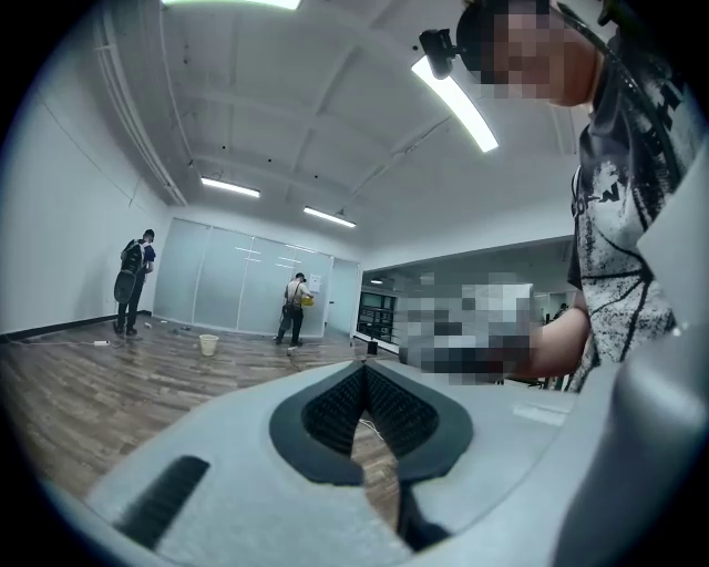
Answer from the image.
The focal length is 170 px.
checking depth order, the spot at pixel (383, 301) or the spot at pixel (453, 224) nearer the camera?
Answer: the spot at pixel (453, 224)
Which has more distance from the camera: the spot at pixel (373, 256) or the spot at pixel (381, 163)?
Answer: the spot at pixel (373, 256)
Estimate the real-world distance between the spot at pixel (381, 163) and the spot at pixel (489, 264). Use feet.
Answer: approx. 12.3 ft
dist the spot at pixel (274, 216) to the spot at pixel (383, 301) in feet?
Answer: approx. 14.1 ft
